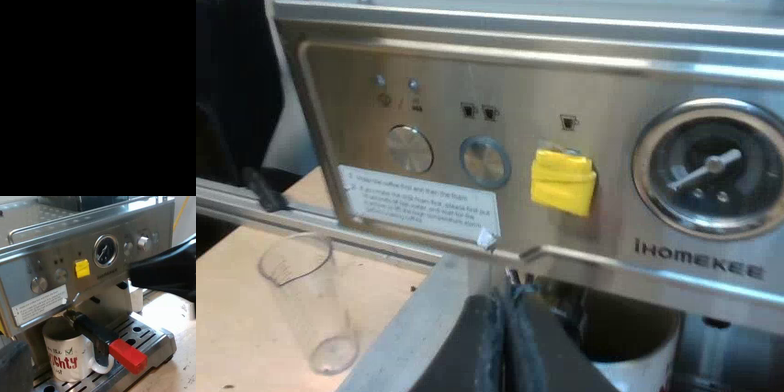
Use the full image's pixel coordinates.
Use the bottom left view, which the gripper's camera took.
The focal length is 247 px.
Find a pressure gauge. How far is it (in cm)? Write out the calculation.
Location: (105, 250)
Endpoints: (104, 267), (106, 234)
Span in the image = sqrt((106 - 104)^2 + (267 - 234)^2) = 33 px
Actual span ≈ 4.4 cm
Depth = focal length * actual span / span in the image = 247 * 4.4 / 33 = 32.9 cm
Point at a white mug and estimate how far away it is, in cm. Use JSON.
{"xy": [66, 359], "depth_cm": 40.2}
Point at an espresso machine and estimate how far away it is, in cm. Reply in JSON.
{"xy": [56, 257], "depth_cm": 28.0}
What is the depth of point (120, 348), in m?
0.30
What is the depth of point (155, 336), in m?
0.52
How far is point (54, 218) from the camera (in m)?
0.33
